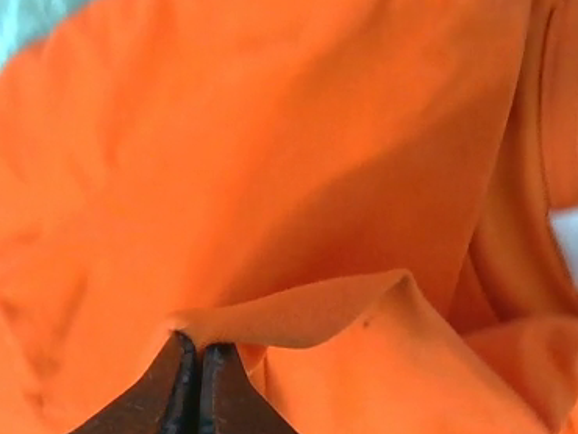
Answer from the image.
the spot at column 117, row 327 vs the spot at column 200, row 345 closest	The spot at column 200, row 345
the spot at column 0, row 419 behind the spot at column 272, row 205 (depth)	63 mm
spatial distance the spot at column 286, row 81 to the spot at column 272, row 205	38 mm
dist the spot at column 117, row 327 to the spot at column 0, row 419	83 mm
